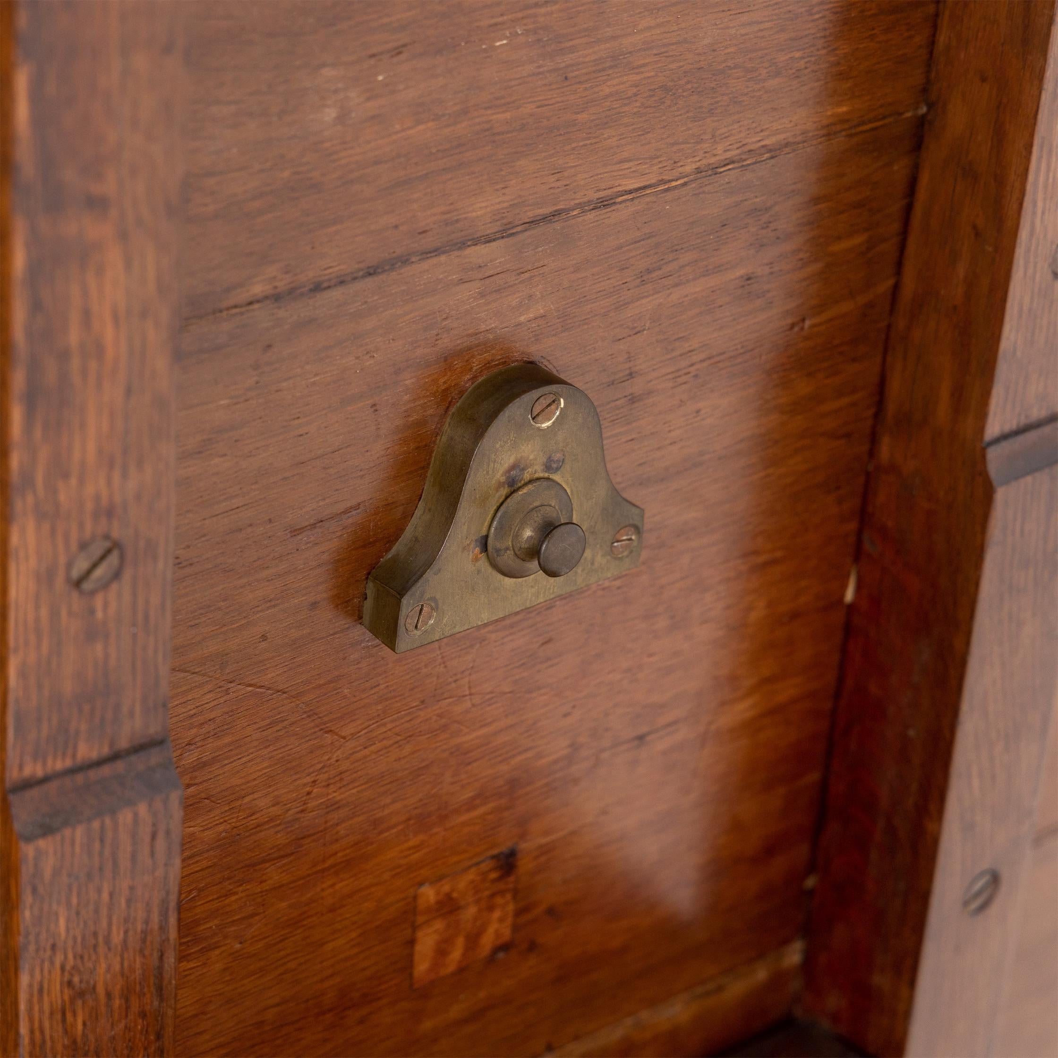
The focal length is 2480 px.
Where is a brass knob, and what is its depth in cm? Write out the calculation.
Location: (536, 532)
Edge pixels: (513, 575), (560, 485)
Span in pixels = √((560 − 513)² + (575 − 485)²) = 102 px
Real span ≈ 1.9 cm
Depth = focal length × real span ÷ span in pixels = 2480 × 1.9 ÷ 102 = 46.2 cm
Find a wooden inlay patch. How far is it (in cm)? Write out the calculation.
Location: (464, 916)
Edge pixels: (412, 983), (516, 849)
Span in pixels = √((516 − 412)² + (983 − 849)²) = 170 px
Real span ≈ 3.5 cm
Depth = focal length × real span ÷ span in pixels = 2480 × 3.5 ÷ 170 = 51.1 cm
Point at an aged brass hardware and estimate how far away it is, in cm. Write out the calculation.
Location: (504, 514)
Edge pixels: (394, 650), (592, 404)
Span in pixels = √((592 − 394)² + (650 − 404)²) = 316 px
Real span ≈ 5.8 cm
Depth = focal length × real span ÷ span in pixels = 2480 × 5.8 ÷ 316 = 45.5 cm
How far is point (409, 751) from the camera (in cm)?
48.3
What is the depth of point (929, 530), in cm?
54.0
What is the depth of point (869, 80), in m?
0.492
